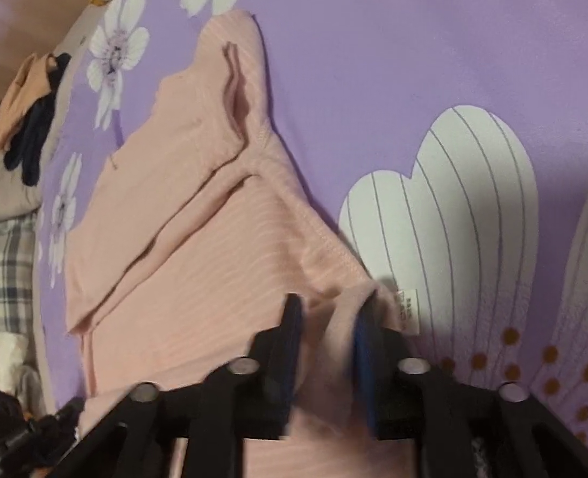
[request] Distance of the small white care label at (408,310) relative to the surface at (421,237)?
[A] 14 mm [B] 29 mm [C] 7 mm
[reply] [B]
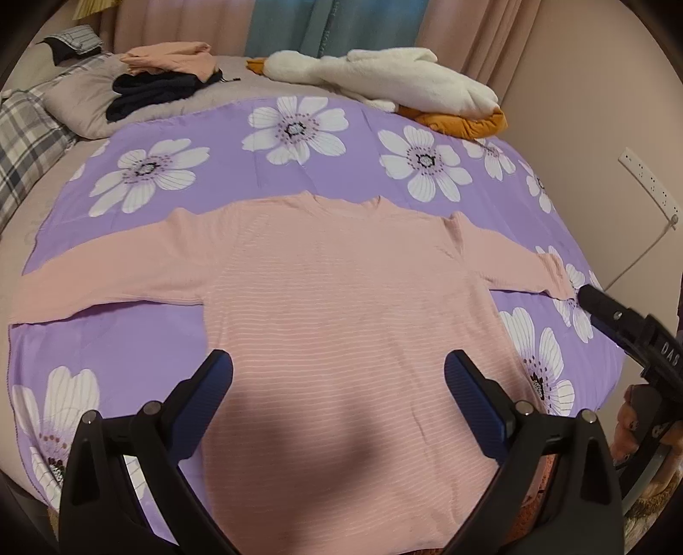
[request] Distance of the surface at (206,75) relative to the purple flowered sheet at (342,141)?
[A] 198 mm [B] 416 mm
[reply] [B]
